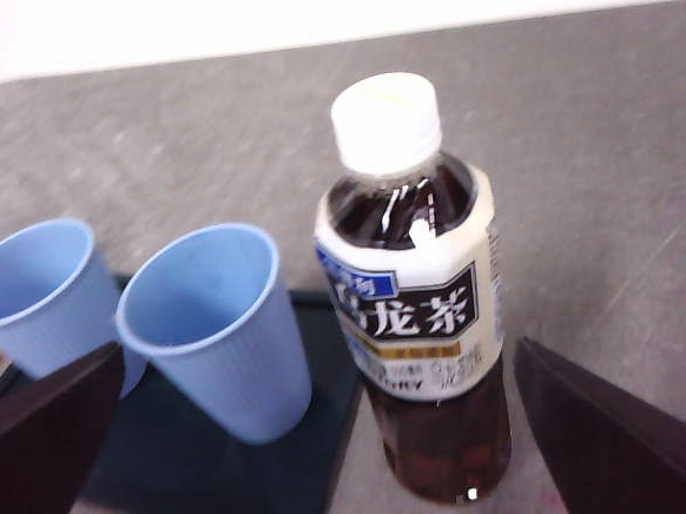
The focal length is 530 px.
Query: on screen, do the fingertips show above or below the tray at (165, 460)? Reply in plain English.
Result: In the picture, the fingertips are above the tray at (165, 460).
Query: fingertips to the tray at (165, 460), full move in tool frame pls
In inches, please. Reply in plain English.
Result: Seen from the gripper's frame, the fingertips reach the tray at (165, 460) by moving 3.5 in left, 6.5 in down and 5.3 in forward.
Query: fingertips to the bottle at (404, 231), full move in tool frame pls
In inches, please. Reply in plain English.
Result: Seen from the gripper's frame, the fingertips reach the bottle at (404, 231) by moving 1.0 in right, 0.6 in up and 1.7 in forward.
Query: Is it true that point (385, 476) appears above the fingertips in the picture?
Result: No.
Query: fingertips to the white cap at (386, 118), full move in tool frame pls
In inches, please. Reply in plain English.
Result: Seen from the gripper's frame, the fingertips reach the white cap at (386, 118) by moving 0.7 in right, 1.9 in up and 1.8 in forward.
